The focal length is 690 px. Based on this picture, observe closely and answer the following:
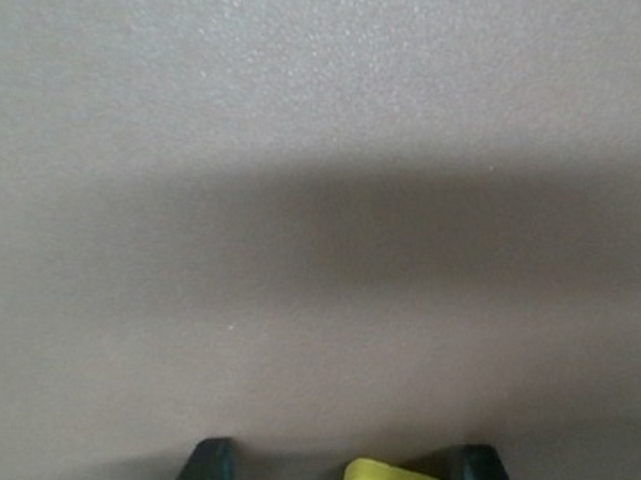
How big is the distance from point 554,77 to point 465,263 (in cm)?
4.2

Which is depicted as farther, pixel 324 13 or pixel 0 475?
pixel 0 475

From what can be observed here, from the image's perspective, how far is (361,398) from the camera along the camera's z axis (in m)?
0.151

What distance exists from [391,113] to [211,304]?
5.6 centimetres

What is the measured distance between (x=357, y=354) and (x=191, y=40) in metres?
0.074

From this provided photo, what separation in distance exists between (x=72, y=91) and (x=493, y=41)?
0.283 feet

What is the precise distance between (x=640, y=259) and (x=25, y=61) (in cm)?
13.3

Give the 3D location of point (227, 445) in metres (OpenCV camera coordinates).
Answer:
(-0.020, 0.045, 0.157)

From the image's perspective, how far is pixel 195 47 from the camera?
0.141 m

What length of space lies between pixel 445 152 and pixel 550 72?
0.026m

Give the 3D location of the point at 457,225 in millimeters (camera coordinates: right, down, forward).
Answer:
(29, -3, 142)

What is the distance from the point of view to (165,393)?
0.512ft

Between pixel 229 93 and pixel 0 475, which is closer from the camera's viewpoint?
pixel 229 93

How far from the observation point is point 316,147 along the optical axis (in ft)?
0.466

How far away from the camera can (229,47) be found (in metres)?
0.140

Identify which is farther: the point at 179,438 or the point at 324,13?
the point at 179,438

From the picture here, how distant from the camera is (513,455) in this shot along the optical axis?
150mm

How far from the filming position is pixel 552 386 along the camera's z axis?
146 millimetres

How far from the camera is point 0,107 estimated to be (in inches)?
5.84

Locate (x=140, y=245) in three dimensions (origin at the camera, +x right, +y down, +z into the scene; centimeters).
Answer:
(-3.8, 0.1, 15.0)

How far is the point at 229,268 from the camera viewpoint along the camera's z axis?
14.9cm
